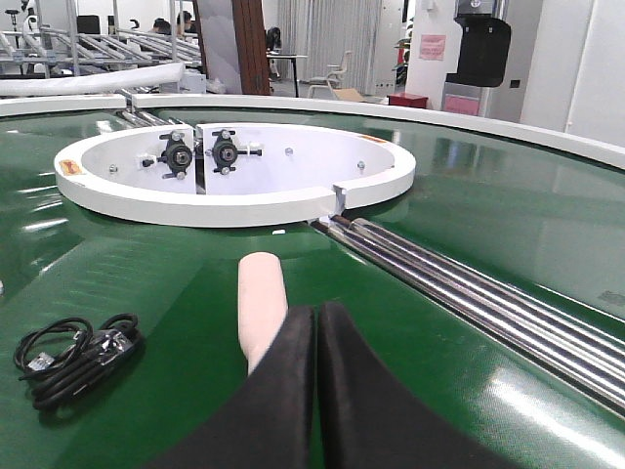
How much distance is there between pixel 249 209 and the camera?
63.2 cm

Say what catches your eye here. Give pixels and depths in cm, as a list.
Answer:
- broom (262, 294): 37.7 cm

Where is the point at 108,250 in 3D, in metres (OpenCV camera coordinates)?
(-0.240, 0.037, 0.565)

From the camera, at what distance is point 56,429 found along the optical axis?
31.5 centimetres

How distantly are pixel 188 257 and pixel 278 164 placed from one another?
2.077 feet

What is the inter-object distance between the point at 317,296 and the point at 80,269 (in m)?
0.26

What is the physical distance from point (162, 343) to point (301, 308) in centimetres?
32.3

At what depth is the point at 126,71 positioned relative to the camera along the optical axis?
6.266ft

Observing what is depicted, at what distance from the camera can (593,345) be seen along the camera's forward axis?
1.447 feet

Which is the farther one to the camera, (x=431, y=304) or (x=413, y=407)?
(x=431, y=304)

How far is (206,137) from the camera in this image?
1.10 meters

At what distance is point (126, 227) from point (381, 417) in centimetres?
61.0

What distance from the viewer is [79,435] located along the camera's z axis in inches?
12.30

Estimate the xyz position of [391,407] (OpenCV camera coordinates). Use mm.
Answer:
(12, 30, 77)

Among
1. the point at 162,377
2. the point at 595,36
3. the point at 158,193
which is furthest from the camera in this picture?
the point at 595,36

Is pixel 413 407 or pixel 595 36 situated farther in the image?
pixel 595 36

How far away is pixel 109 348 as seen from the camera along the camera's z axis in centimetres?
37.2

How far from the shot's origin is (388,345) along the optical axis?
42.0 cm
